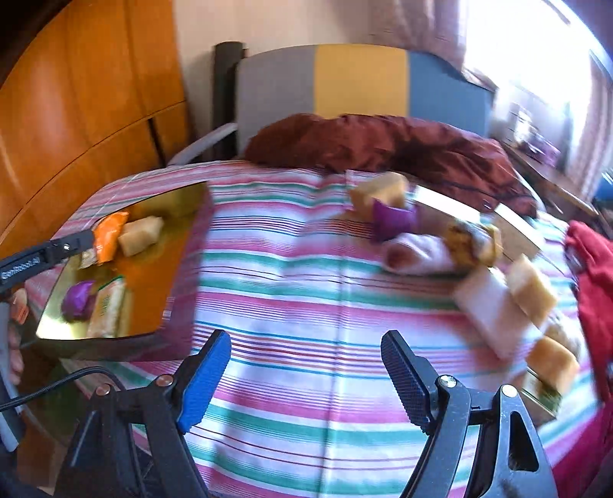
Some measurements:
| nearer the camera, pixel 289,343 or pixel 264,118 | pixel 289,343 |
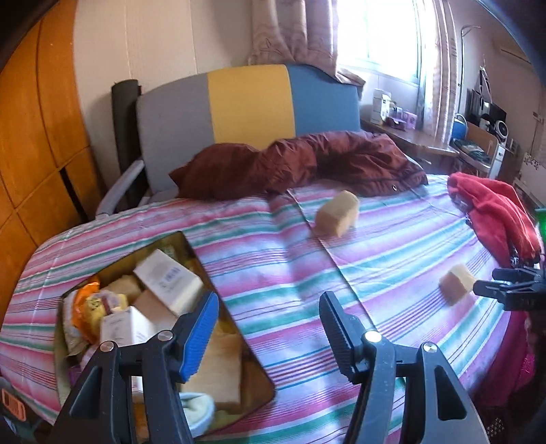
| nearer the camera, pixel 129,206 or pixel 220,250 | pixel 220,250 |
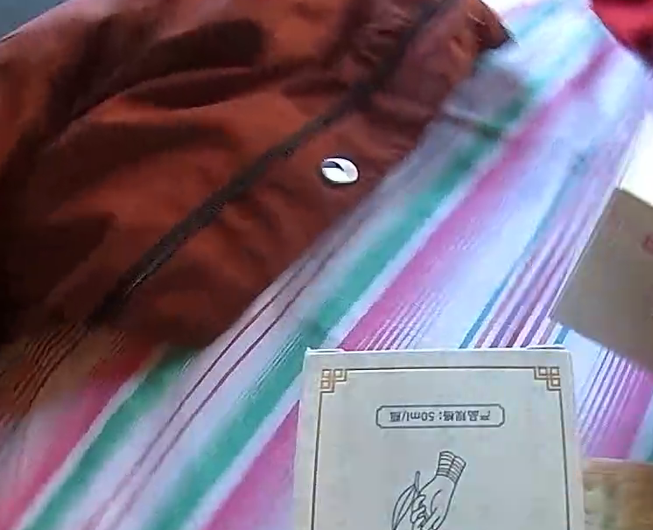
| nearer the camera, pixel 80,214 or pixel 590,481 | pixel 590,481 |
